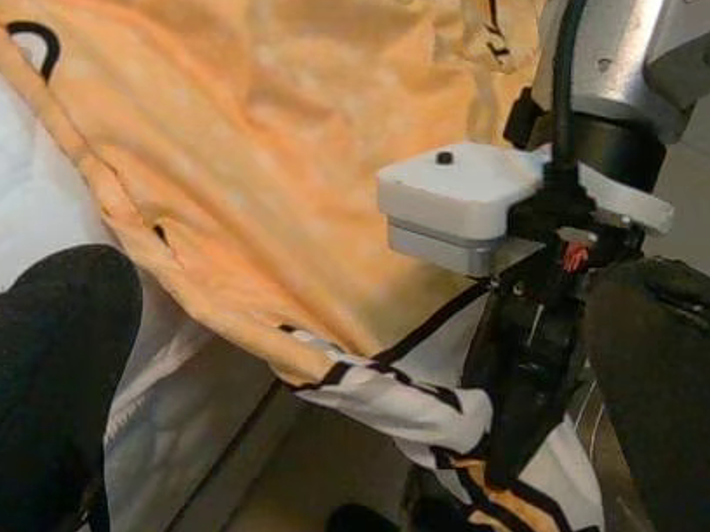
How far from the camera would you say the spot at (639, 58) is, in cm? Approx. 23.9 cm.
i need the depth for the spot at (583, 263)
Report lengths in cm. Approx. 23.7 cm.
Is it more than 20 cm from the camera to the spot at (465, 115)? Yes.
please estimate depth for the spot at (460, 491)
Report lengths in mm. Approx. 271 mm.
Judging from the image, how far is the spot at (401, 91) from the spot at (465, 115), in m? Approx. 0.038 m.
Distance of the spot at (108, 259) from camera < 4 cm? No.
